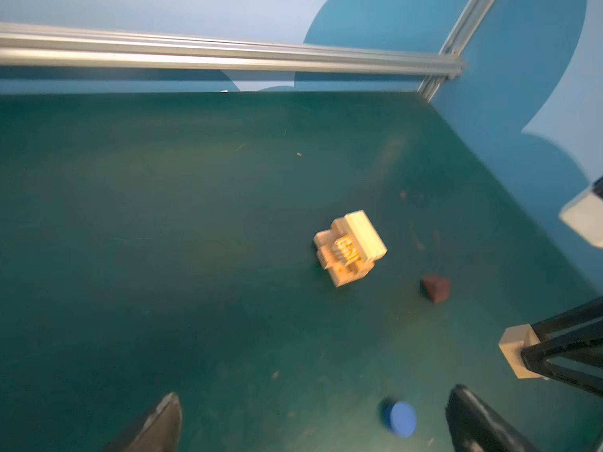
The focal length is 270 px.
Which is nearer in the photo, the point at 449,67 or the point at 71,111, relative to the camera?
the point at 71,111

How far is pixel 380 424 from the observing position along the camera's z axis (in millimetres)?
272

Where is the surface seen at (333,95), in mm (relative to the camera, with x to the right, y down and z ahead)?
(71, -265, 606)

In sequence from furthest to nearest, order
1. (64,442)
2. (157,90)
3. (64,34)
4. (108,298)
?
(157,90)
(64,34)
(108,298)
(64,442)

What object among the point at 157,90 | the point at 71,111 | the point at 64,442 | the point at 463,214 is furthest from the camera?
the point at 463,214

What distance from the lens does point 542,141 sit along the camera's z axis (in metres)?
0.561

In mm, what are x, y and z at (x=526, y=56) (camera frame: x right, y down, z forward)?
(474, -329, 567)

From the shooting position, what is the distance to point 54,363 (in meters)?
0.236

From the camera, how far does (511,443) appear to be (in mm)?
59

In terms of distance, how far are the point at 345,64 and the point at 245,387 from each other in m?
0.540

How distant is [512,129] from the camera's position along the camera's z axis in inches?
23.82

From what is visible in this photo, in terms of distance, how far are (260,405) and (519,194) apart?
700mm

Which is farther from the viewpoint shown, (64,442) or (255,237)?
(255,237)

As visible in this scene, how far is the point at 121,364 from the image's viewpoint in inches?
9.74

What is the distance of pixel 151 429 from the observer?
0.238 feet

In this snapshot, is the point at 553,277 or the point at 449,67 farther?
the point at 449,67

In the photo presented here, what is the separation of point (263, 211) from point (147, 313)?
18.3cm

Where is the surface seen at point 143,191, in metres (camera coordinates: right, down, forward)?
(-0.201, -0.039, 0.352)

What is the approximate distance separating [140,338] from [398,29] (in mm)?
700

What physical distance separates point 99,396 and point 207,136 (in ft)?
1.107

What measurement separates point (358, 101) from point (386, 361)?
52.3 cm

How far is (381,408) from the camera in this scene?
0.282 metres

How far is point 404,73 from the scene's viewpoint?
619 millimetres
